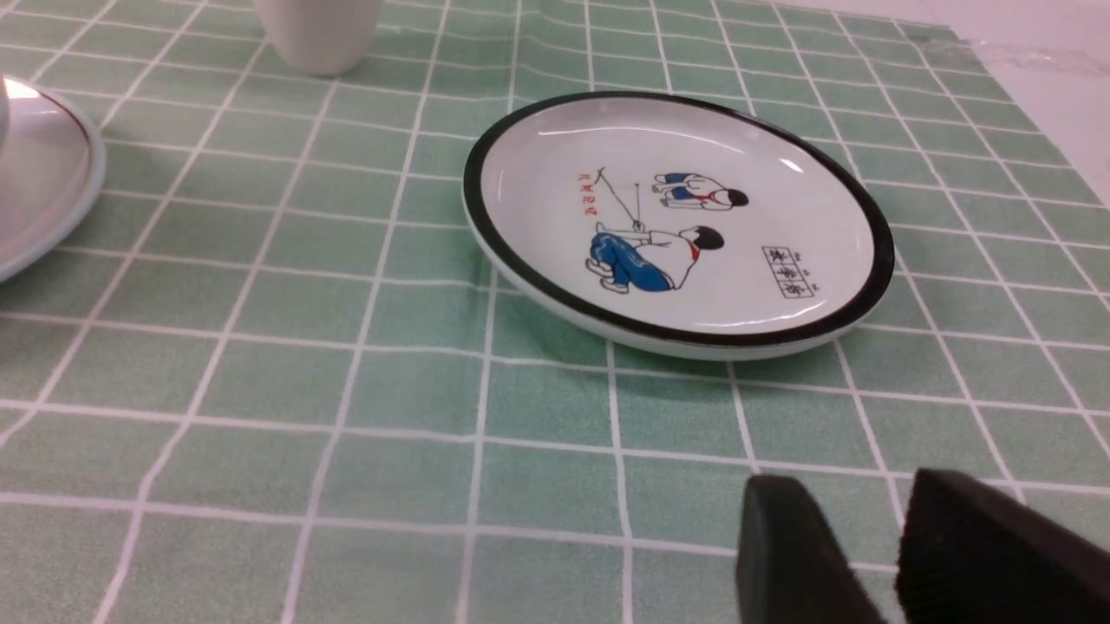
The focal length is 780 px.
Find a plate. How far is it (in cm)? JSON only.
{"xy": [669, 219], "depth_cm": 37.2}
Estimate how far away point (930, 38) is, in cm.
59.5
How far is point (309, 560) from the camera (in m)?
0.231
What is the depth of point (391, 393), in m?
0.280
